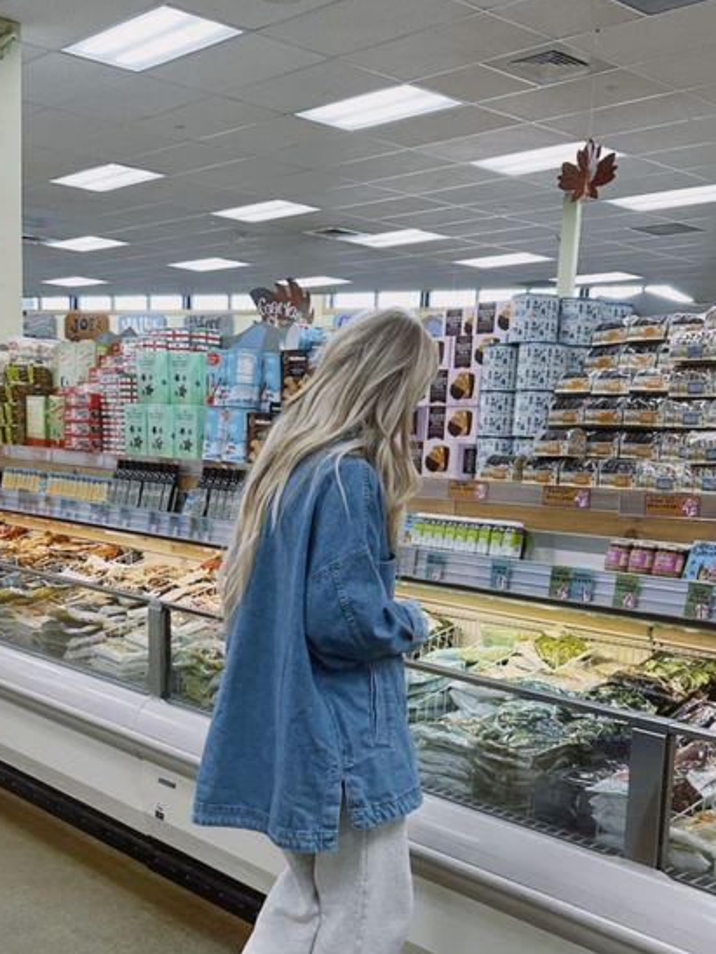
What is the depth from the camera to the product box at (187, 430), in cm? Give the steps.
Edge pixels: (189, 405), (189, 459)
Actual size across the line of sight ≈ 18.9 cm
Size in the image = 459 - 405 = 54 px
Focal length ≈ 1170 px
Depth = focal length × actual size / size in the image = 1170 × 18.9 / 54 = 409.5 cm
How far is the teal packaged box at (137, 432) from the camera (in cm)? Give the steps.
Edge pixels: (136, 403), (136, 455)
Actual size across the line of sight ≈ 19.1 cm
Size in the image = 455 - 403 = 52 px
Depth = focal length × actual size / size in the image = 1170 × 19.1 / 52 = 429.8 cm
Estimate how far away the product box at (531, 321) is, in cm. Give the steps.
Edge pixels: (509, 318), (559, 318)
Actual size across the line of sight ≈ 15.0 cm
Size in the image = 559 - 509 = 50 px
Depth = focal length × actual size / size in the image = 1170 × 15.0 / 50 = 351.0 cm
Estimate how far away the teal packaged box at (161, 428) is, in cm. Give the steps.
Edge pixels: (160, 404), (160, 457)
Actual size across the line of sight ≈ 18.9 cm
Size in the image = 457 - 404 = 53 px
Depth = focal length × actual size / size in the image = 1170 × 18.9 / 53 = 417.2 cm
